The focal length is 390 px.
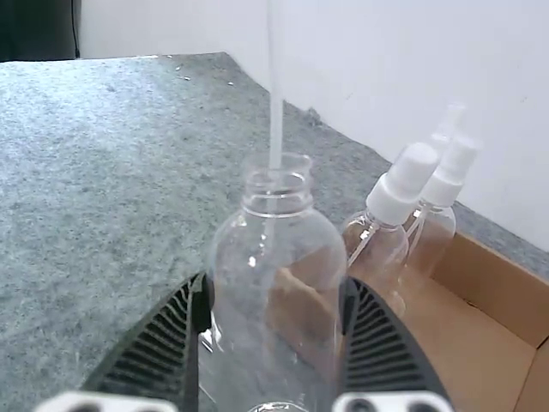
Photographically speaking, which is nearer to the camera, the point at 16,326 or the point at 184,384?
the point at 184,384

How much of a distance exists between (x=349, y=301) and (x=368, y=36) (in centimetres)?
44.7

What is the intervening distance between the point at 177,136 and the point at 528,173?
14.73 inches

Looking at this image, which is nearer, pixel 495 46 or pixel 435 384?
pixel 435 384

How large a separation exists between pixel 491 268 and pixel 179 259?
0.762ft

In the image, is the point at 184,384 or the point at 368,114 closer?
the point at 184,384

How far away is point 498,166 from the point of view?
434 millimetres

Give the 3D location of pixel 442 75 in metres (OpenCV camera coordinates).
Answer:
(0.192, -0.144, 0.438)

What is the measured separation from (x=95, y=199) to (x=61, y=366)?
14.3 centimetres

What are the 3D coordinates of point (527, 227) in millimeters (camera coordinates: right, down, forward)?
(281, 26, 429)

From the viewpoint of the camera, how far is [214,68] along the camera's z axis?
591mm

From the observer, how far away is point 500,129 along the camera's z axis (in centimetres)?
41.9

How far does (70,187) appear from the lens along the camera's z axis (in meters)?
0.323

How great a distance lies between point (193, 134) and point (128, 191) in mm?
120

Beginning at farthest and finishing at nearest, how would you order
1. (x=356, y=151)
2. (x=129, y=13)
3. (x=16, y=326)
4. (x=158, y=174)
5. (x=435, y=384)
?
1. (x=129, y=13)
2. (x=356, y=151)
3. (x=158, y=174)
4. (x=16, y=326)
5. (x=435, y=384)

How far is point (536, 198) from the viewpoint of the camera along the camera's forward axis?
0.417m

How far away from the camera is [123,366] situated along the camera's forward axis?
0.280 ft

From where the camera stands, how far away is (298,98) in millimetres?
589

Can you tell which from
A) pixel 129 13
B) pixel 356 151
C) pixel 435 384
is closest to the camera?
pixel 435 384

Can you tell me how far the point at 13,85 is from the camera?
427 millimetres

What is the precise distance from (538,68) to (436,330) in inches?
10.94

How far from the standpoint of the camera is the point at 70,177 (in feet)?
1.094

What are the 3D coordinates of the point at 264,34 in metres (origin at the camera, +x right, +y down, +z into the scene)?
(-0.009, -0.260, 0.602)
